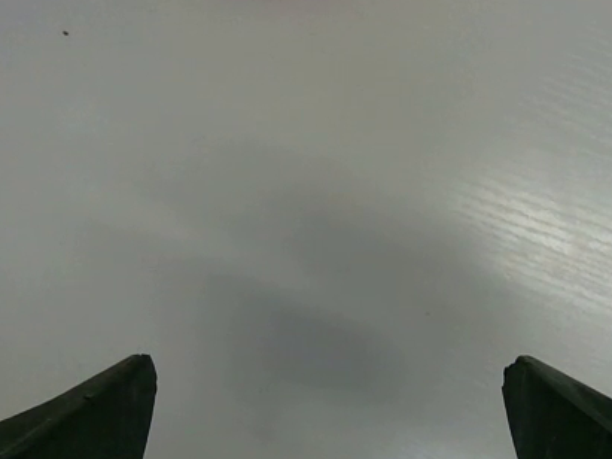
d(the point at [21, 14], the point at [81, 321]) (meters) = 0.177
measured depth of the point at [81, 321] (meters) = 0.335
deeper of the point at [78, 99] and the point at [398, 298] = point at [78, 99]
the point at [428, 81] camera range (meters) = 0.288
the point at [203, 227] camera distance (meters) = 0.317
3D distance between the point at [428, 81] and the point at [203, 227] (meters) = 0.137
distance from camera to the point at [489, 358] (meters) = 0.275
